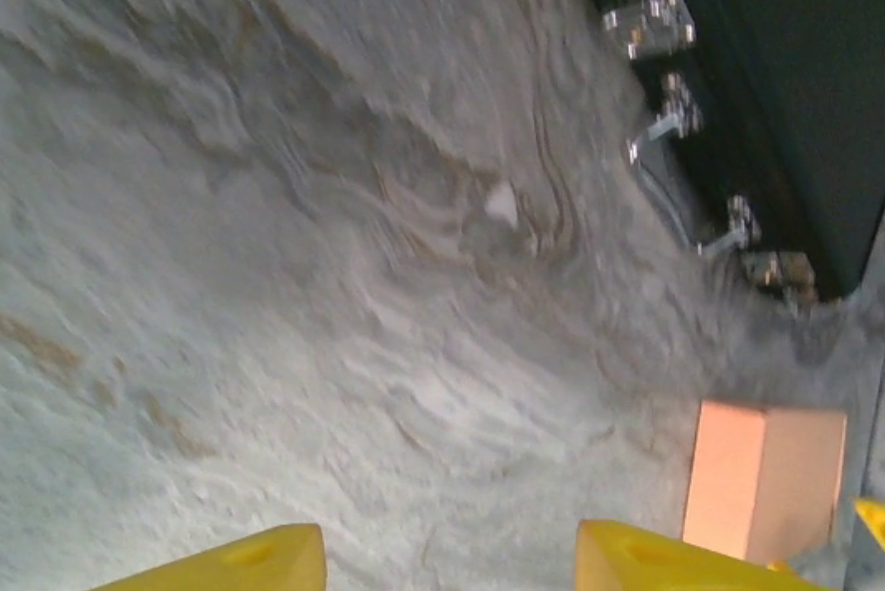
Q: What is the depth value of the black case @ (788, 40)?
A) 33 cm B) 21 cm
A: A) 33 cm
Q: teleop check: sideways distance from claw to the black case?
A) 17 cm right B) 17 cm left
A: A) 17 cm right
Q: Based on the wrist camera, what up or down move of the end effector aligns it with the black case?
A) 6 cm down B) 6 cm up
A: B) 6 cm up
